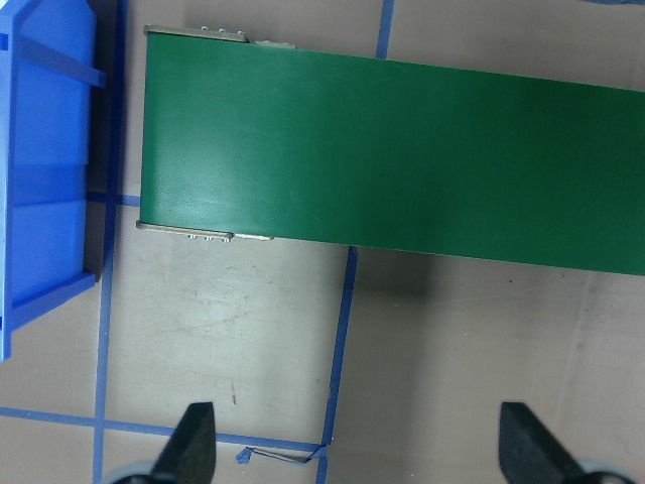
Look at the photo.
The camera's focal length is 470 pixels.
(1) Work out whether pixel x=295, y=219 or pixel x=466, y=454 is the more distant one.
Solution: pixel x=466, y=454
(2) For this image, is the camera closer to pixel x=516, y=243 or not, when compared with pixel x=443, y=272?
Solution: yes
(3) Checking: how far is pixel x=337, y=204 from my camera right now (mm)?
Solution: approximately 384 mm
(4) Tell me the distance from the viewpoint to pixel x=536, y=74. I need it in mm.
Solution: approximately 435 mm
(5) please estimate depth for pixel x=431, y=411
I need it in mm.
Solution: approximately 490 mm
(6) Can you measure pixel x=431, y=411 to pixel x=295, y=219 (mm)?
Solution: approximately 261 mm
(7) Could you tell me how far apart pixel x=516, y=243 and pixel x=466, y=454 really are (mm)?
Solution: approximately 250 mm
